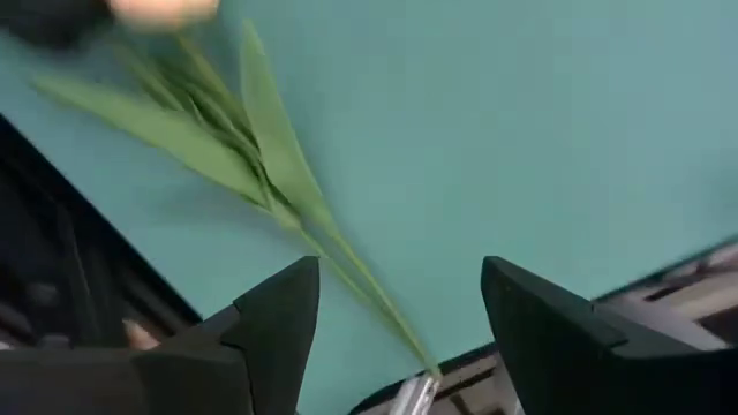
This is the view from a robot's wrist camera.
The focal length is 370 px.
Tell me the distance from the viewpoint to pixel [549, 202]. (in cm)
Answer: 24.0
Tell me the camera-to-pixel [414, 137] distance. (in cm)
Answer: 19.5
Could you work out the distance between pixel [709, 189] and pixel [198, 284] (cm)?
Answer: 35.3
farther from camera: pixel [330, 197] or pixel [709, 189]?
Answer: pixel [709, 189]
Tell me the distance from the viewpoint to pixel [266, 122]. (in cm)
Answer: 16.6
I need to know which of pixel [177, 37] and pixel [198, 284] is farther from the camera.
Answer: pixel [198, 284]
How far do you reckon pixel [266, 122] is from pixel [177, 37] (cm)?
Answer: 4.6
